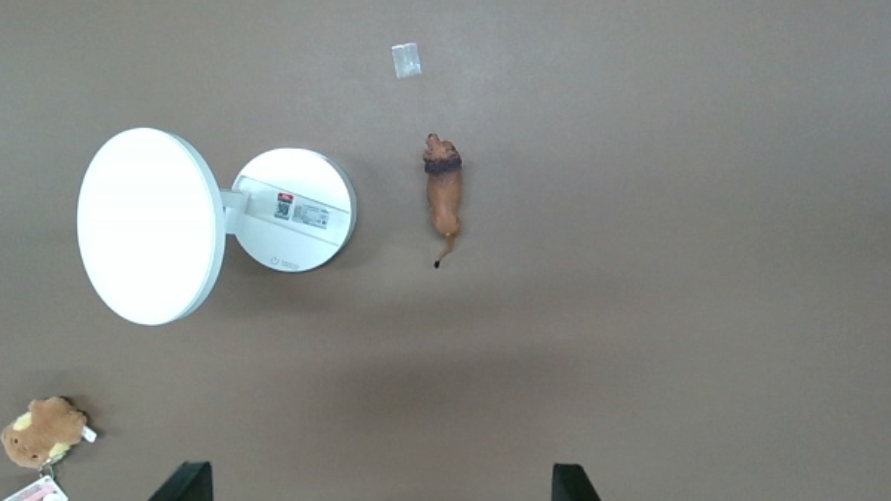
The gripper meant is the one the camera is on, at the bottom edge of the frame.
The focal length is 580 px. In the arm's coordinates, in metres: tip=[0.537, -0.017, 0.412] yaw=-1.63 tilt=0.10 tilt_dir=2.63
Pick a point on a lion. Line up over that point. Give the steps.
Lion: pixel (447, 194)
Going straight down, the gripper lands at: (429, 244)
Offset right in the image ≈ 0.019 m
Offset up in the image ≈ 0.054 m
Image right, in the arm's axes = (cos(yaw), sin(yaw)) = (cos(-1.63), sin(-1.63)) = (-0.059, -0.998)
Image up, in the arm's axes = (-sin(yaw), cos(yaw)) = (0.998, -0.059)
Move = offset right × image right + offset up × image up = 0.019 × (-0.059, -0.998) + 0.054 × (0.998, -0.059) = (0.053, -0.022) m
Goal = tip + move = (0.537, -0.017) + (0.053, -0.022) = (0.590, -0.039) m
Distance to move = √(0.053² + (-0.022)²) = 0.057 m
Lined up already (within 0.02 m)? 0.057 ≥ 0.02, so no
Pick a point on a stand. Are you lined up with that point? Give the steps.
Stand: pixel (216, 217)
Going straight down, the gripper lands at: (429, 244)
Offset right in the image ≈ -0.111 m
Offset up in the image ≈ 0.058 m
Image right, in the arm's axes = (cos(yaw), sin(yaw)) = (cos(-1.63), sin(-1.63)) = (-0.059, -0.998)
Image up, in the arm's axes = (-sin(yaw), cos(yaw)) = (0.998, -0.059)
Move = offset right × image right + offset up × image up = -0.111 × (-0.059, -0.998) + 0.058 × (0.998, -0.059) = (0.064, 0.107) m
Goal = tip + move = (0.537, -0.017) + (0.064, 0.107) = (0.601, 0.090) m
Distance to move = √(0.064² + 0.107²) = 0.125 m
Lined up (within 0.02 m)? 0.125 ≥ 0.02, so no
